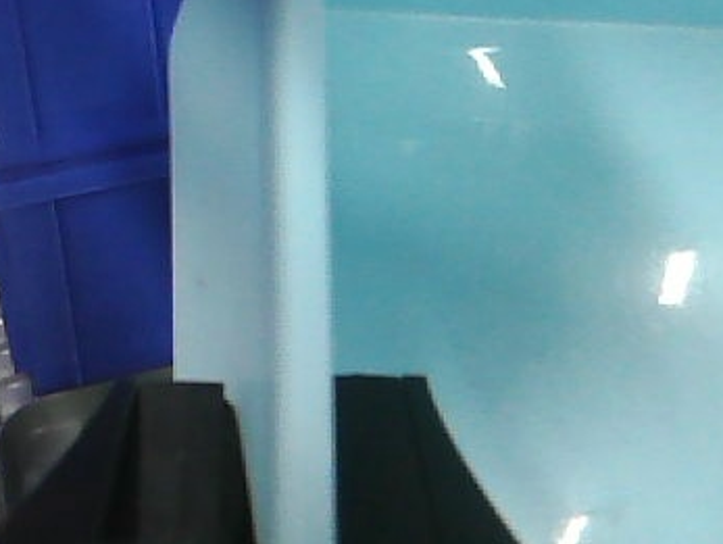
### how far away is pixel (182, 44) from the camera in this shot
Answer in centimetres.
approx. 21.1 centimetres

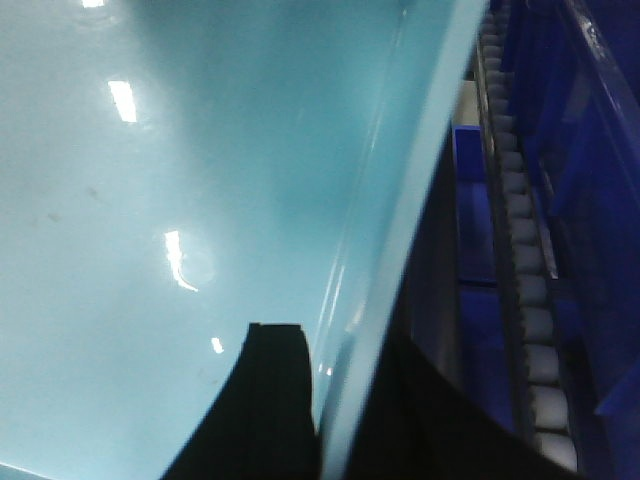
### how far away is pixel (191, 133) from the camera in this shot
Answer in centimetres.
approx. 17.2 centimetres

